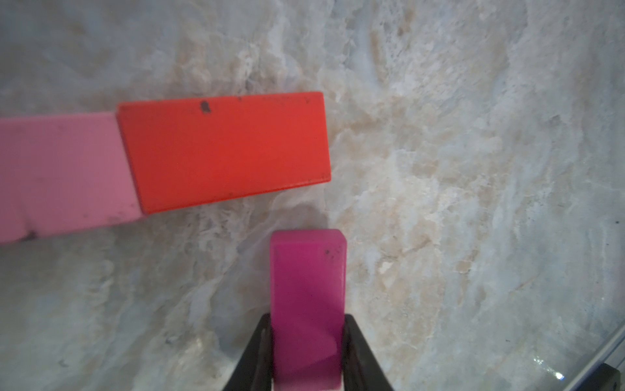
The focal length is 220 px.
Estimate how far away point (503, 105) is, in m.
0.124
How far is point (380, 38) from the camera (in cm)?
9.6
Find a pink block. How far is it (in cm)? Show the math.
Location: (309, 254)
Endpoints: (270, 310), (344, 310)
Size in pixels = 344 - 270 = 74 px
Physical size ≈ 2.8 cm
Distance from the camera = focal length · physical size / size in pixels = 220 · 2.8 / 74 = 8.3 cm
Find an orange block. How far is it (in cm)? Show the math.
Location: (211, 150)
Endpoints: (129, 159), (327, 138)
Size in pixels = √((327 - 129)² + (159 - 138)²) = 199 px
Physical size ≈ 6.1 cm
Distance from the camera = focal length · physical size / size in pixels = 220 · 6.1 / 199 = 6.7 cm
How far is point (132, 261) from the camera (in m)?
0.080
